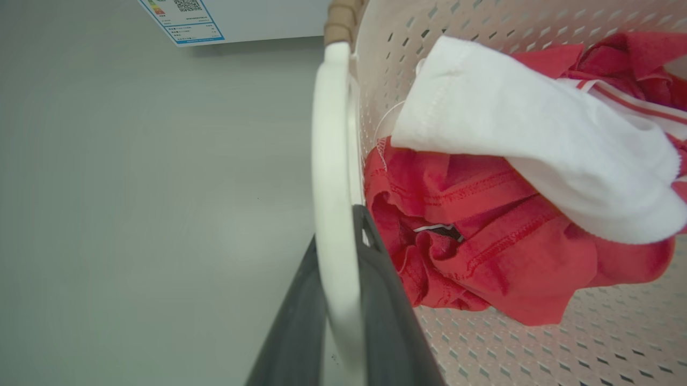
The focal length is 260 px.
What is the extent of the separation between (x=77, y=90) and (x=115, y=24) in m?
0.116

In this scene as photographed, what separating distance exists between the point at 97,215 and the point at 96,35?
27.8 cm

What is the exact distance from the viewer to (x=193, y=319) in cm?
30.2

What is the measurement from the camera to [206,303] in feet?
0.996

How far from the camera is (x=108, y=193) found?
33.9 centimetres

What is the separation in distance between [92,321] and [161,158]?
0.759 ft

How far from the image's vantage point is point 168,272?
0.998ft

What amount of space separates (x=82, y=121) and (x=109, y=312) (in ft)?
0.892

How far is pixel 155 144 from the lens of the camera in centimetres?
35.7

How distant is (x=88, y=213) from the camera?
13.11 inches

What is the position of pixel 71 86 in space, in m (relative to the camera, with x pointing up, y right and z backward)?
(0.176, -0.401, -0.356)

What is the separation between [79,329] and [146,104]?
12.56 inches

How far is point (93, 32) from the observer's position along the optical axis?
0.366 meters

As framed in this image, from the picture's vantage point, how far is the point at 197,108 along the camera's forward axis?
368 millimetres

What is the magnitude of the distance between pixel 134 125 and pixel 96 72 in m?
0.107

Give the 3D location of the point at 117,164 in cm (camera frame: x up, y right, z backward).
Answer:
(5.7, -31.6, -35.0)

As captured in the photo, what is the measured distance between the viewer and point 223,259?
309 mm

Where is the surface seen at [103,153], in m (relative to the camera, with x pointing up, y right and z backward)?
(0.074, -0.340, -0.352)
